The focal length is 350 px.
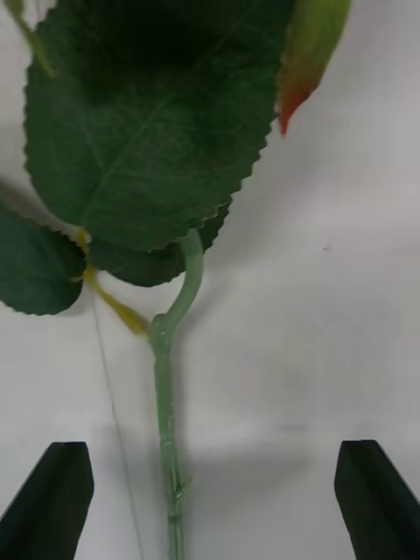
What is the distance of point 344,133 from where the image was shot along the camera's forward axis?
8.9cm

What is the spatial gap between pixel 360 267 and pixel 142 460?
98mm

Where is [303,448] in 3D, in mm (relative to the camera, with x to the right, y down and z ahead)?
(33, 57, 117)

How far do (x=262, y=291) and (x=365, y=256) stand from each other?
3.1cm

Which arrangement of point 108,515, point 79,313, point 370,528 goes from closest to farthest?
point 370,528, point 79,313, point 108,515

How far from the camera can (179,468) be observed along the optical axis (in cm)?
12.0

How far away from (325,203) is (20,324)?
0.324 feet

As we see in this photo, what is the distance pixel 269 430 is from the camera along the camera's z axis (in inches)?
4.55

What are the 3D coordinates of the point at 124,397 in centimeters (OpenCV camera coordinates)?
(-2.7, 3.9, 11.4)

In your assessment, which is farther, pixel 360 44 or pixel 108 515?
pixel 108 515

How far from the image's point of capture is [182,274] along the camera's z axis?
100 mm

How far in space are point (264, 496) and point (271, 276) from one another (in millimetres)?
83

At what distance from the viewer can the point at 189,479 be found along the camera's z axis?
12.1 centimetres

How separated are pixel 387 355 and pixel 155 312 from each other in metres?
0.073

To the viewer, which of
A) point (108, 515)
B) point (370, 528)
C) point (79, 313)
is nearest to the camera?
point (370, 528)

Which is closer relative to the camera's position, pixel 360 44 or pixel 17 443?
pixel 360 44

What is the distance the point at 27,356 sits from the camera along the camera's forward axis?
0.366 feet

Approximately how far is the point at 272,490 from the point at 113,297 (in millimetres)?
90

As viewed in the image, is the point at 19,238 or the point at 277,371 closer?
the point at 19,238

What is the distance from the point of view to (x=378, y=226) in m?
0.095

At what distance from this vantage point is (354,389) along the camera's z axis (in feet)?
0.361

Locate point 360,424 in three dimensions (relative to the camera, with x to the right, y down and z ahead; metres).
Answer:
(0.052, 0.048, 0.114)

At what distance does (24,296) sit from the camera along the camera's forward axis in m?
0.093
